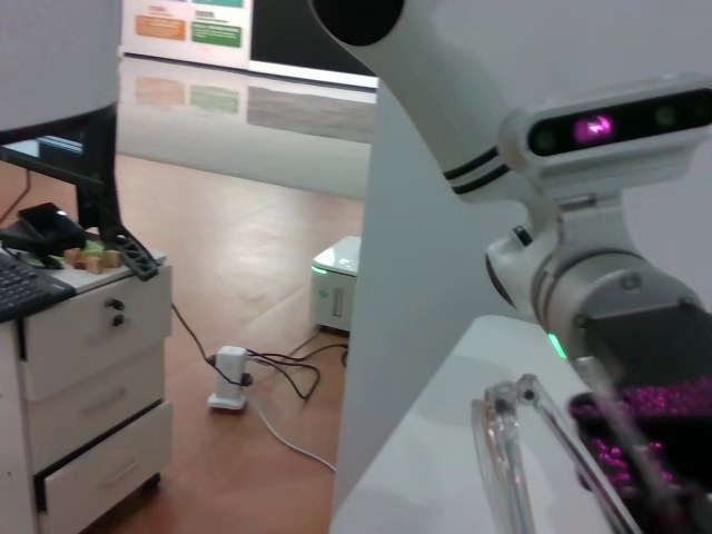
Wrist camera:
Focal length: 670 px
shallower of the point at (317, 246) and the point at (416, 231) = the point at (416, 231)
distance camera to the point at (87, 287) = 117 cm
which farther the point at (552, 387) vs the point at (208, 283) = the point at (208, 283)
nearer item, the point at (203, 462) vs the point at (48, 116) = the point at (48, 116)
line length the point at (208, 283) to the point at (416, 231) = 183 cm
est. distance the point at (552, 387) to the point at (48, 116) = 48 cm
